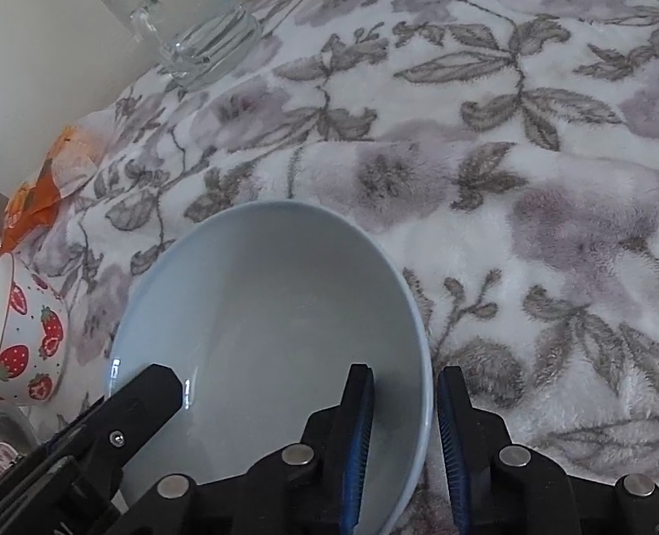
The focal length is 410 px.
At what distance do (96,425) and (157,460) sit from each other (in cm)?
3.1

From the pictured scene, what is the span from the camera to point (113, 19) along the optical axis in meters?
0.347

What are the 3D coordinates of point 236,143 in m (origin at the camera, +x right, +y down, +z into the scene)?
(-0.056, -0.072, 0.230)

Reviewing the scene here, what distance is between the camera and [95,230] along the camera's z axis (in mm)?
274

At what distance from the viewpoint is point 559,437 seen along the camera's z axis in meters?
0.103

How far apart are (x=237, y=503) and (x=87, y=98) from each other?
1.695ft

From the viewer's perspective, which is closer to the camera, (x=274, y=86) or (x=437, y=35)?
(x=437, y=35)

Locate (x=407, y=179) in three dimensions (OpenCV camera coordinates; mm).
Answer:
(31, -36, 162)

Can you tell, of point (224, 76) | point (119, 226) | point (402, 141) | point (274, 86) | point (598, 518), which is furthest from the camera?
point (224, 76)

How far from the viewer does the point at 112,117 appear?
34.4 cm

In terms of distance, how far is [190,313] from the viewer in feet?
0.472

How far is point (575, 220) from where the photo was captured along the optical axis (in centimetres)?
12.4

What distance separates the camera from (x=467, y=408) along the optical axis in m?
0.087

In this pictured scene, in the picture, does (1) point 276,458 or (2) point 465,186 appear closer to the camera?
(1) point 276,458

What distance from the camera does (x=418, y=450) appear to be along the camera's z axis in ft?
0.272

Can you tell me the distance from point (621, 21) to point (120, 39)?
46.9 centimetres

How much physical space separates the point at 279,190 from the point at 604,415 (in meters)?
0.164

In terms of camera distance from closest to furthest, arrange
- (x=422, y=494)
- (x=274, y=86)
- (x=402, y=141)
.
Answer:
(x=422, y=494) < (x=402, y=141) < (x=274, y=86)

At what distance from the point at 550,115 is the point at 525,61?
39mm

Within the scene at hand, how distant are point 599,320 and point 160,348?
0.152 metres

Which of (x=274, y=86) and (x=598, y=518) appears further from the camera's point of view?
(x=274, y=86)

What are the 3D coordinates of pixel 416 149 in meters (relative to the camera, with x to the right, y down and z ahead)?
(0.036, -0.050, 0.165)

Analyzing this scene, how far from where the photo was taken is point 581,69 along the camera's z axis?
146 millimetres
